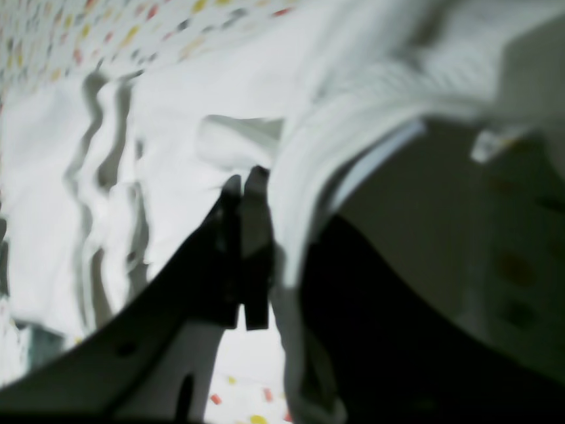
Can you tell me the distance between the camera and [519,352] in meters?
0.177

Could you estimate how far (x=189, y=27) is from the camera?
0.949ft

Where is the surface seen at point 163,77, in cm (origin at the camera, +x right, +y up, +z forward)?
(-9.5, 10.6, 28.1)

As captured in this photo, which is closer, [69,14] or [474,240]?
[474,240]

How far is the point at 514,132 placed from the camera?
16.4 cm

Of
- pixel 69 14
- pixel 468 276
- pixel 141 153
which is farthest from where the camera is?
pixel 69 14

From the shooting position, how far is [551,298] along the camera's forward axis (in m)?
0.171

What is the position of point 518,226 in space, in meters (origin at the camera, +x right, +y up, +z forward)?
(0.115, -0.007, 0.179)

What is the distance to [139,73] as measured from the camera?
0.307 m

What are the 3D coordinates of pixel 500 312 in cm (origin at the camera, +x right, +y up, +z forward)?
(10.5, -4.8, 17.7)

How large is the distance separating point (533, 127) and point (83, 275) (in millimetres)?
316

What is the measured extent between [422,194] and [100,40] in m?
0.339

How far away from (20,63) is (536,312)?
548mm

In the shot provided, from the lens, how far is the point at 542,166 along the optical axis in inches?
6.79

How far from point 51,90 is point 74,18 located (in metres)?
0.082

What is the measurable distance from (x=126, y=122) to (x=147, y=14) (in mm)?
108

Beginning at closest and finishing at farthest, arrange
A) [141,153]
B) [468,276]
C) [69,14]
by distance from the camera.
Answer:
[468,276] < [141,153] < [69,14]

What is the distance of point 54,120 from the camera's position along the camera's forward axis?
0.359m

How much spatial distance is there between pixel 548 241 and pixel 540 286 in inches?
0.86

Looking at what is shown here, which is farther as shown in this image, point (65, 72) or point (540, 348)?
point (65, 72)

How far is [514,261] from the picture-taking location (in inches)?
7.05

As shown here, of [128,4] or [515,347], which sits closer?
[515,347]

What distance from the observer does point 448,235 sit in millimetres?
172
